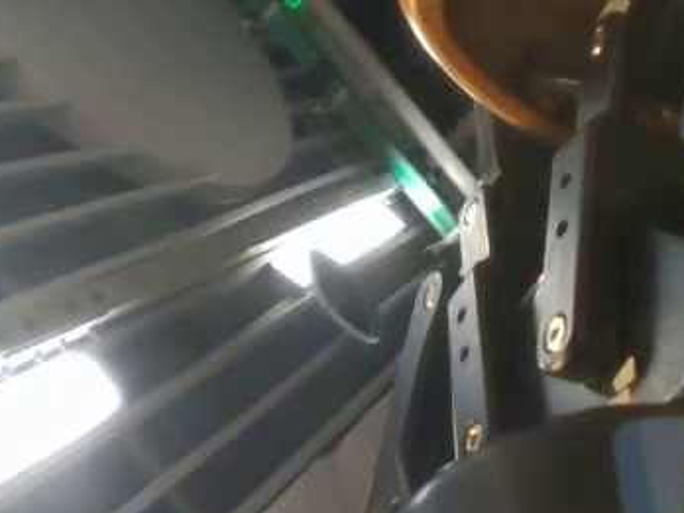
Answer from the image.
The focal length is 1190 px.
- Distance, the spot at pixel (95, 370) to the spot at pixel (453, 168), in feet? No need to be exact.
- Approx. 7 feet.
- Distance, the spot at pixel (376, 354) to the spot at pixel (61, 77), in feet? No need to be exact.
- Approx. 4 feet.
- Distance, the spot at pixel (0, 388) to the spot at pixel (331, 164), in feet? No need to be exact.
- Approx. 7 feet.
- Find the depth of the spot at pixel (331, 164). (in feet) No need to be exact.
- Approx. 14 feet.
